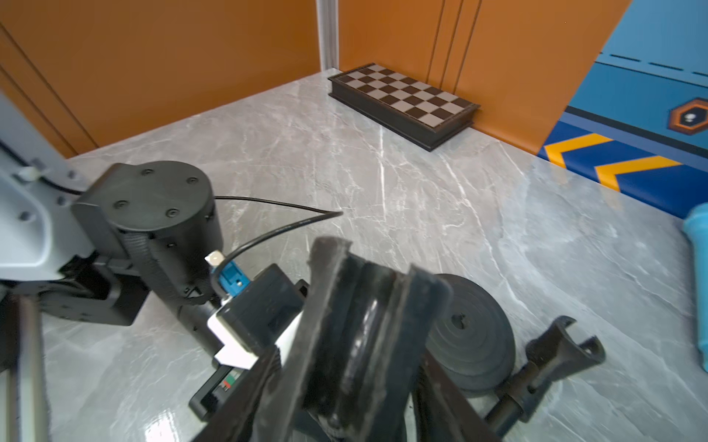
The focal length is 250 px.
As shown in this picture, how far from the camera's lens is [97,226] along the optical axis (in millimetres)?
148

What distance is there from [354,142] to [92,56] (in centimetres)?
49.5

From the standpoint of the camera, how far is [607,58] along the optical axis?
0.368 m

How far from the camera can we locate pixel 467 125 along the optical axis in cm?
52.2

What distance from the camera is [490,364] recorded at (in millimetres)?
223

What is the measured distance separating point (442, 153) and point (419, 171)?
0.243 feet

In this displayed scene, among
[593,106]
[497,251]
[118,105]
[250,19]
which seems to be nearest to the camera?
[497,251]

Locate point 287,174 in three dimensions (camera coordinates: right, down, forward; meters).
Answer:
(-0.102, -0.066, 0.427)

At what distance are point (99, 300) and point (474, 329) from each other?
0.309 meters

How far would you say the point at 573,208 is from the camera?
1.233ft

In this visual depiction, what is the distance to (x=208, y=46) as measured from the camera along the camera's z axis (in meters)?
0.552

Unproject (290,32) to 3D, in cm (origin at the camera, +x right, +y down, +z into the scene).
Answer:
(-14.8, -45.5, 66.1)

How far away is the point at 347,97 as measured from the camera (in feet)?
1.903

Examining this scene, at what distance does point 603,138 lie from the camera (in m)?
0.413

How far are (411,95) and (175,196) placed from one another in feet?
1.686

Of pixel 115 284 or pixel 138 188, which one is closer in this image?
pixel 138 188

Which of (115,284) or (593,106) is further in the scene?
(593,106)

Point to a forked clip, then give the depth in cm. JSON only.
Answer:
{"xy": [563, 344], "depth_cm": 20.8}
